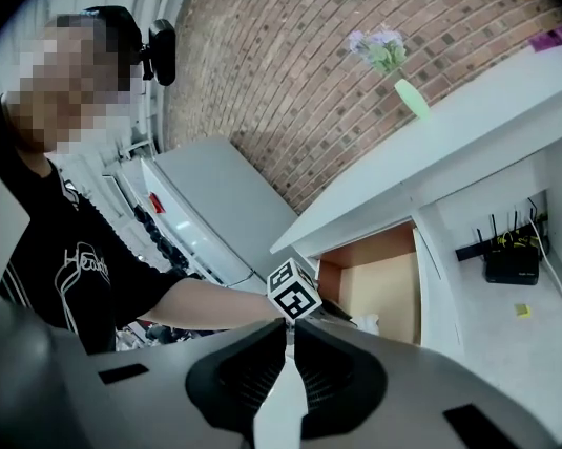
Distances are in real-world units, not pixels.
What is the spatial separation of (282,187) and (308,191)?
8.35 inches

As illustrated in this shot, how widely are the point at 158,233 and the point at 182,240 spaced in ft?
2.511

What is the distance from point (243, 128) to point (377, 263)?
114.3 cm

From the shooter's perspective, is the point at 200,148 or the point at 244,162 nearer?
the point at 200,148

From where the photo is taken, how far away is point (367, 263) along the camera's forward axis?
0.433 metres

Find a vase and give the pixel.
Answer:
(404, 93)

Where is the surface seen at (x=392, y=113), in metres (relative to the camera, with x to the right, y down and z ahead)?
(0.474, -0.496, 0.532)

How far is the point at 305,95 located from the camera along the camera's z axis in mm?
699

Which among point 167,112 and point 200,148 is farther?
point 167,112

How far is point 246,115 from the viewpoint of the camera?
95.1 centimetres

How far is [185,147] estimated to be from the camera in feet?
2.866

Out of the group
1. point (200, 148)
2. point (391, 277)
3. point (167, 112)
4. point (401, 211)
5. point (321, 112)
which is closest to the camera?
point (401, 211)

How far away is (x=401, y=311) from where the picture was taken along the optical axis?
0.272 m

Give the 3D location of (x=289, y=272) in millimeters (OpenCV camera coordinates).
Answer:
(14, 78, 251)

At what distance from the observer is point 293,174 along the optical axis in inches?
40.68

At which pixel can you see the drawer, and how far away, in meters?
[389,280], 0.343 meters

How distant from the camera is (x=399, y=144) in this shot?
326 mm

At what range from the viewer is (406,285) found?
0.966 ft

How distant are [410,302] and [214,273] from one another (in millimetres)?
1224
